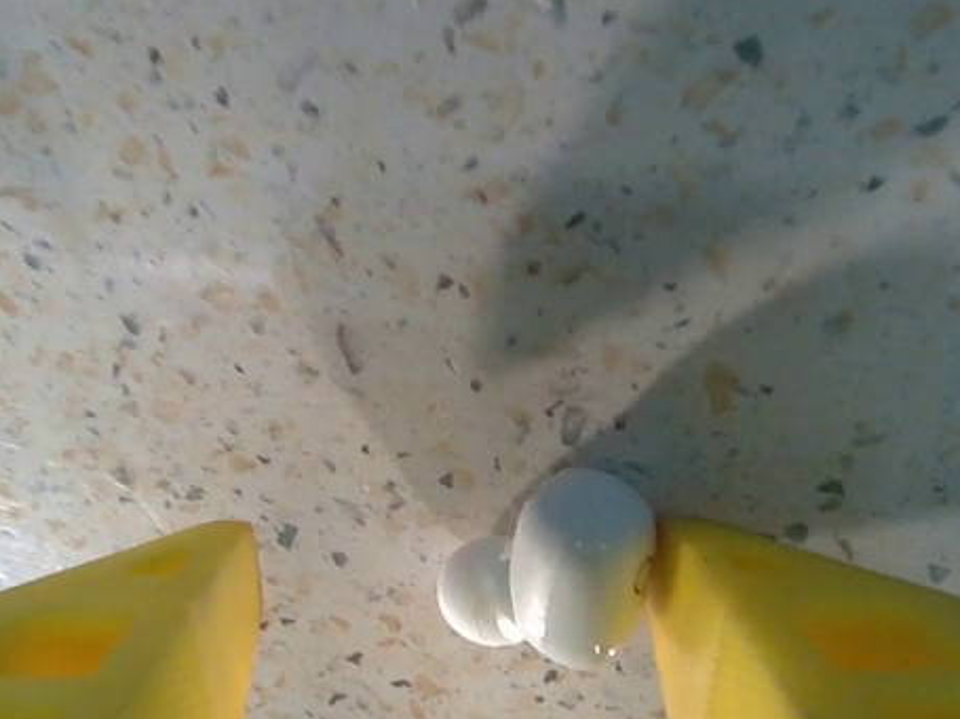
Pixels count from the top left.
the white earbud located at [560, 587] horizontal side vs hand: Right.
